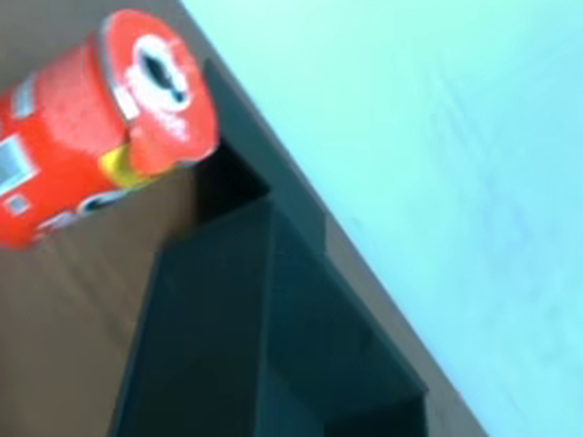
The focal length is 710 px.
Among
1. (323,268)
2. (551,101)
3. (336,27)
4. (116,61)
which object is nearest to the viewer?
(116,61)

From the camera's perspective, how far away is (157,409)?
306mm

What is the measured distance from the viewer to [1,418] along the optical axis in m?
0.264

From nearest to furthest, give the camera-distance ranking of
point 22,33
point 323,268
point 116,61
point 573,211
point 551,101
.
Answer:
1. point 116,61
2. point 22,33
3. point 323,268
4. point 551,101
5. point 573,211

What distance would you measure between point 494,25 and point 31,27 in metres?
0.415

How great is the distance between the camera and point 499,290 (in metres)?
0.822

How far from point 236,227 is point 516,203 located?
17.72 inches

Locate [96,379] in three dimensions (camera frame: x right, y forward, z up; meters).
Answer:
(-0.092, 0.322, -0.076)

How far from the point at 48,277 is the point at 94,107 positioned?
0.104 meters

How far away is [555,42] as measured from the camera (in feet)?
2.139

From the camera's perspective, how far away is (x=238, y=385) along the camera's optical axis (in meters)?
0.289

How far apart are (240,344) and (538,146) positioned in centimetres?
49.3

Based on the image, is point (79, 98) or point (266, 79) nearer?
point (79, 98)

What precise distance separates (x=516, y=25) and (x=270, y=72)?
215 millimetres

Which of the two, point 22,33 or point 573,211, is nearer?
point 22,33

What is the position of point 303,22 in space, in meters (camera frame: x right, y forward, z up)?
(0.008, 0.633, 0.172)

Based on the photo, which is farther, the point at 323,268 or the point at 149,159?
the point at 323,268

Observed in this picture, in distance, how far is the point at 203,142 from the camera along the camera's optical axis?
28.9 centimetres

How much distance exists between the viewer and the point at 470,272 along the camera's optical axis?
2.648 feet

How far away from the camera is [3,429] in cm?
26.4

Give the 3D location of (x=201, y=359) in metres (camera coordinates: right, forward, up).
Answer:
(-0.041, 0.313, -0.063)

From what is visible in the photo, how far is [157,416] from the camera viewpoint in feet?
0.995

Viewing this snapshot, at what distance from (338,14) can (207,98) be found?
35.9 cm
